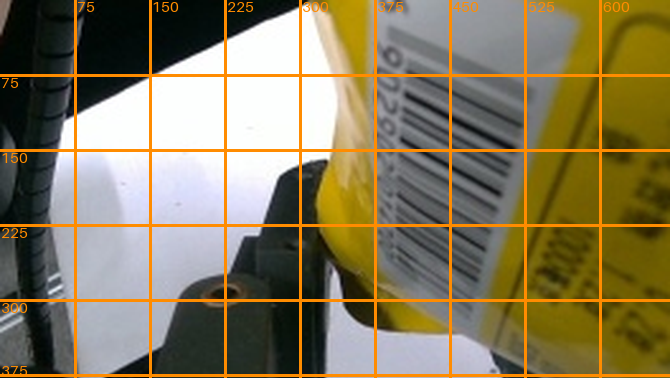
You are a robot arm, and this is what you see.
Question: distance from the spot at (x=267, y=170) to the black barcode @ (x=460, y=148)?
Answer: I'd say 9.6 in.

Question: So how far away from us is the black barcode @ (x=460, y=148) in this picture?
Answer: Close to 2.1 in.

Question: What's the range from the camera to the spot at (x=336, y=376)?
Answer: Somewhere near 8.2 in.

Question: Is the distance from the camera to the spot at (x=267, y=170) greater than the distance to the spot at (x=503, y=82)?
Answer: Yes.

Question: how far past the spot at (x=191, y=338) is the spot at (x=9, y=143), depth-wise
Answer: The spot at (x=9, y=143) is farther by 8.0 in.

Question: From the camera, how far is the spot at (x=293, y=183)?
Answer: I'd say 4.4 in.

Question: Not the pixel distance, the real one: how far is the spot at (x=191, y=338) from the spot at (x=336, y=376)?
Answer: Estimated: 5.9 in.

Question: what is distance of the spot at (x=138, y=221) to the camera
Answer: 11.5 in from the camera.

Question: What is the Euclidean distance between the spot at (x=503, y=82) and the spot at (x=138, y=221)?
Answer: 10.8 in

